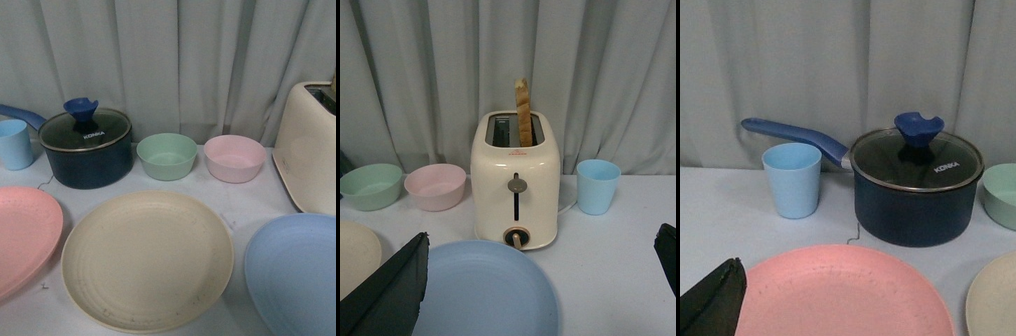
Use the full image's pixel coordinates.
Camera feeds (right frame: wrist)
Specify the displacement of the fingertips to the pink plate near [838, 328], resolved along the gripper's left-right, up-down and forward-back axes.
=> Roughly 0.034 m to the left, 0.257 m down and 0.191 m forward.
